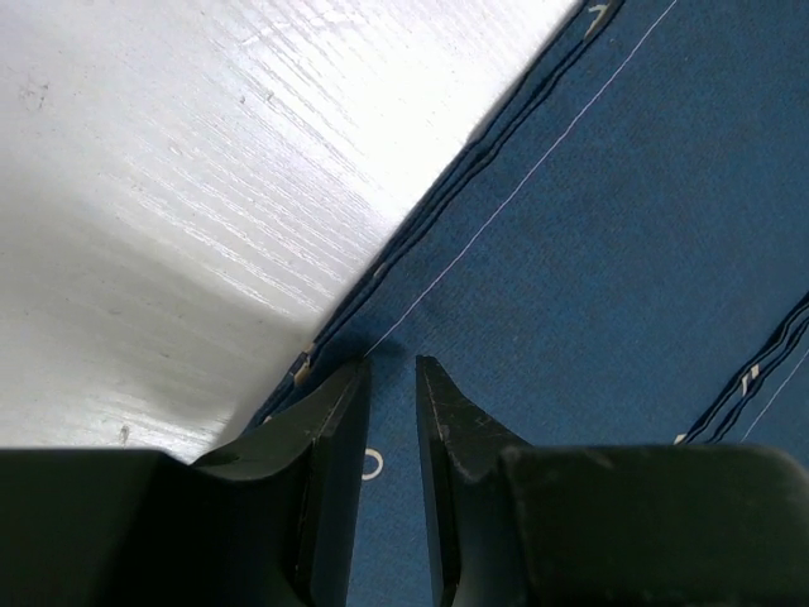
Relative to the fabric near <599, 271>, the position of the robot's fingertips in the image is lower.
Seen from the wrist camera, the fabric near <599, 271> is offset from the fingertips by 7.3 centimetres to the right.
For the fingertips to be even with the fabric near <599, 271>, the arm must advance 3.8 centimetres.
